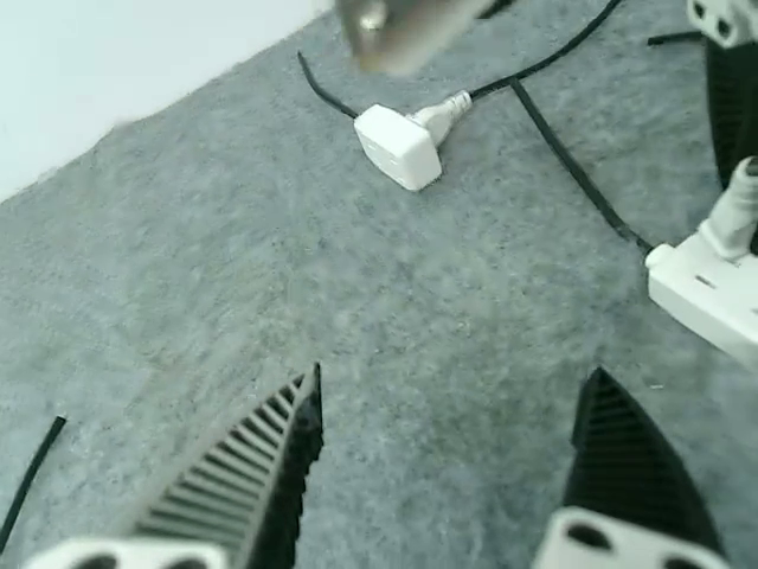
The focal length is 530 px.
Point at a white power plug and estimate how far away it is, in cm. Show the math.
Pixel: (400, 142)
Endpoints: (412, 114), (423, 187)
Size in the image = √((423 − 412)² + (187 − 114)²) = 74 px
True size ≈ 3.8 cm
Distance from the camera = focal length × true size / size in the image = 530 × 3.8 / 74 = 27.2 cm
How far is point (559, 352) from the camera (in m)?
0.209
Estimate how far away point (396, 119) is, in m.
0.274
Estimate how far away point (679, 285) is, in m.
0.190
